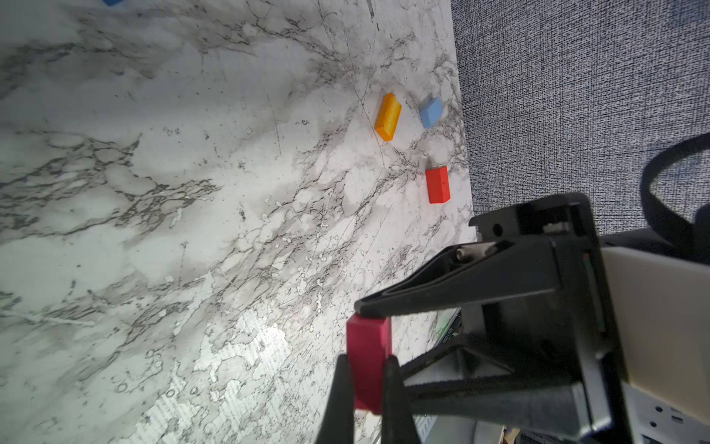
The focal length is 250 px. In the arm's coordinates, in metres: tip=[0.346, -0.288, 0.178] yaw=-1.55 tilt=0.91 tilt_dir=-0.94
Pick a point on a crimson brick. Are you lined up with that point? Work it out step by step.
Crimson brick: pixel (368, 357)
Where the gripper would land if it went straight down: (216, 293)
Error right in the picture ≈ 0.000 m
Error up in the picture ≈ 0.006 m (as if seen from straight overhead; perspective puts the point's pixel below the landing spot)
Picture right, in the arm's axes = (cos(yaw), sin(yaw)) = (cos(-1.55), sin(-1.55)) = (0.021, -1.000)
Picture up, in the arm's axes = (-sin(yaw), cos(yaw)) = (1.000, 0.021)
Move = error right · picture right + error up · picture up = 0.000 · (0.021, -1.000) + 0.006 · (1.000, 0.021) = (0.006, 0.000) m
Target = tip + move = (0.346, -0.288) + (0.006, 0.000) = (0.352, -0.288) m
Distance to move = √(0.006² + 0.000²) = 0.006 m
Lined up (within 0.02 m)? 0.006 < 0.02, so yes
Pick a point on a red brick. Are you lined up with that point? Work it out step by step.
Red brick: pixel (437, 184)
Where the gripper would land if it went straight down: (216, 293)
Error right in the picture ≈ 0.351 m
Error up in the picture ≈ 0.127 m
Picture right, in the arm's axes = (cos(yaw), sin(yaw)) = (cos(-1.55), sin(-1.55)) = (0.021, -1.000)
Picture up, in the arm's axes = (-sin(yaw), cos(yaw)) = (1.000, 0.021)
Move = error right · picture right + error up · picture up = 0.351 · (0.021, -1.000) + 0.127 · (1.000, 0.021) = (0.134, -0.348) m
Target = tip + move = (0.346, -0.288) + (0.134, -0.348) = (0.480, -0.636) m
Distance to move = √(0.134² + (-0.348)²) = 0.373 m
Lined up (within 0.02 m)? 0.373 ≥ 0.02, so no
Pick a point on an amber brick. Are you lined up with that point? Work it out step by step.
Amber brick: pixel (389, 115)
Where the gripper would land if it went straight down: (216, 293)
Error right in the picture ≈ 0.213 m
Error up in the picture ≈ 0.202 m
Picture right, in the arm's axes = (cos(yaw), sin(yaw)) = (cos(-1.55), sin(-1.55)) = (0.021, -1.000)
Picture up, in the arm's axes = (-sin(yaw), cos(yaw)) = (1.000, 0.021)
Move = error right · picture right + error up · picture up = 0.213 · (0.021, -1.000) + 0.202 · (1.000, 0.021) = (0.206, -0.209) m
Target = tip + move = (0.346, -0.288) + (0.206, -0.209) = (0.552, -0.497) m
Distance to move = √(0.206² + (-0.209)²) = 0.293 m
Lined up (within 0.02 m)? 0.293 ≥ 0.02, so no
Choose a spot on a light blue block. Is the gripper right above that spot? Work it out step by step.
Light blue block: pixel (431, 111)
Where the gripper would land if it went straight down: (216, 293)
Error right in the picture ≈ 0.335 m
Error up in the picture ≈ 0.246 m
Picture right, in the arm's axes = (cos(yaw), sin(yaw)) = (cos(-1.55), sin(-1.55)) = (0.021, -1.000)
Picture up, in the arm's axes = (-sin(yaw), cos(yaw)) = (1.000, 0.021)
Move = error right · picture right + error up · picture up = 0.335 · (0.021, -1.000) + 0.246 · (1.000, 0.021) = (0.253, -0.330) m
Target = tip + move = (0.346, -0.288) + (0.253, -0.330) = (0.599, -0.618) m
Distance to move = √(0.253² + (-0.330)²) = 0.416 m
Lined up (within 0.02 m)? 0.416 ≥ 0.02, so no
